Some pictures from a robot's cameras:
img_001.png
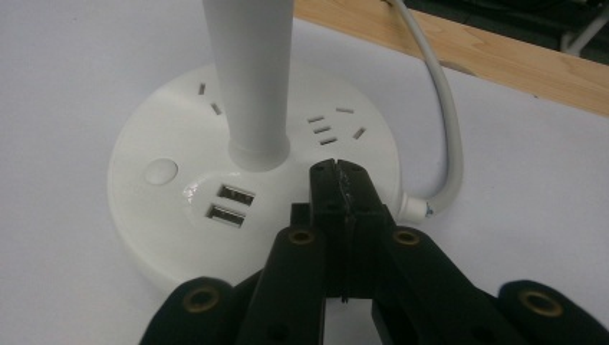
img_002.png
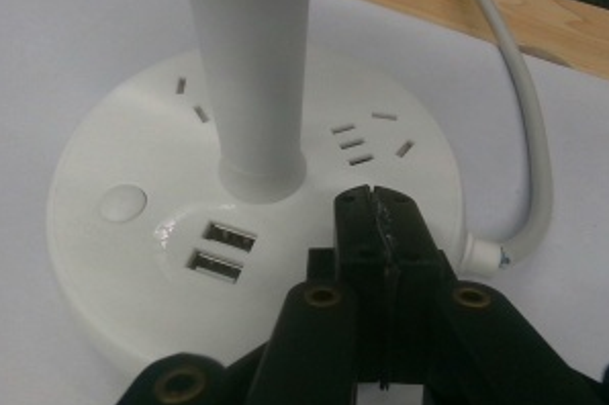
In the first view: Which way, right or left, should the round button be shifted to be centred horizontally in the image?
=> right
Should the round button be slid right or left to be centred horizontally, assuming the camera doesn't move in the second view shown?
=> right
